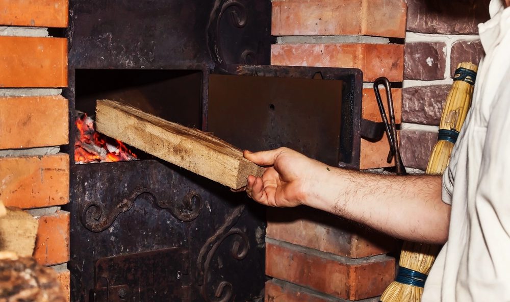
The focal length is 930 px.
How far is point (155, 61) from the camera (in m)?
1.750
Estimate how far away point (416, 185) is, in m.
1.557
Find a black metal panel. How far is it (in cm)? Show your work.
Pixel: (289, 109)
Endpoints: (209, 99), (359, 120)
Size in the image = √((359 - 209)² + (120 - 99)²) = 151 px
Real size ≈ 27.6 cm
Depth = focal length × real size / size in the image = 930 × 27.6 / 151 = 170.0 cm
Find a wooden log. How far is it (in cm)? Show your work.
Pixel: (175, 144)
Endpoints: (96, 110), (259, 175)
Size in the image = √((259 - 96)² + (175 - 110)²) = 175 px
Real size ≈ 31.0 cm
Depth = focal length × real size / size in the image = 930 × 31.0 / 175 = 164.7 cm
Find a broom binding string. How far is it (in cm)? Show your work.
Pixel: (410, 277)
Endpoints: (397, 274), (425, 280)
Size in the image = √((425 - 397)² + (280 - 274)²) = 29 px
Real size ≈ 5.2 cm
Depth = focal length × real size / size in the image = 930 × 5.2 / 29 = 166.8 cm
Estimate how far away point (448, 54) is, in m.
1.753
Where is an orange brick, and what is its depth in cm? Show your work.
Pixel: (344, 57)
Endpoints: (271, 51), (402, 63)
Size in the image = √((402 - 271)² + (63 - 51)²) = 132 px
Real size ≈ 25.5 cm
Depth = focal length × real size / size in the image = 930 × 25.5 / 132 = 179.7 cm
